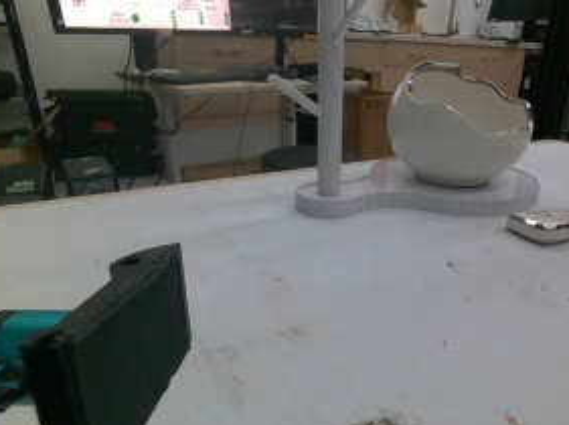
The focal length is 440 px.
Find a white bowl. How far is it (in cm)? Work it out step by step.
Pixel: (458, 126)
Edges: (393, 97), (514, 161)
Size in pixels = √((514 - 393)² + (161 - 97)²) = 137 px
True size ≈ 12.6 cm
Distance = focal length · true size / size in pixels = 440 · 12.6 / 137 = 40.5 cm
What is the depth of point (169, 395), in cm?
18.0
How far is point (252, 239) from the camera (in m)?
0.325
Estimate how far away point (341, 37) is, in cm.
32.8
